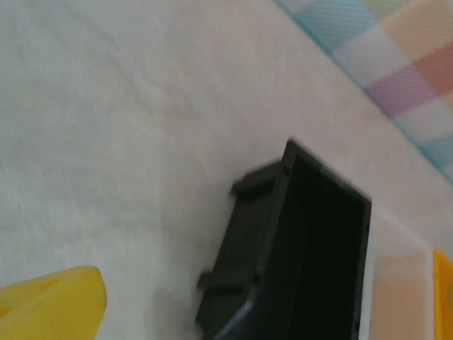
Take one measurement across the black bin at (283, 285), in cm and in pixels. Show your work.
Real span ≈ 13.3 cm
Edge pixels: (220, 247), (364, 261)
Apparent span = √((364 - 220)² + (261 - 247)²) = 145 px
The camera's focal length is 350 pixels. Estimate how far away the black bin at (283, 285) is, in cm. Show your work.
Distance from the camera = focal length × real span / apparent span = 350 × 13.3 / 145 = 32.1 cm
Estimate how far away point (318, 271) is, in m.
0.347
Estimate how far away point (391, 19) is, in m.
0.490
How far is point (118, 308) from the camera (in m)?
0.247
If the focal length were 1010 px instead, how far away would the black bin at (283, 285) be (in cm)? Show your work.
Distance from the camera = focal length × real span / apparent span = 1010 × 13.3 / 145 = 92.6 cm
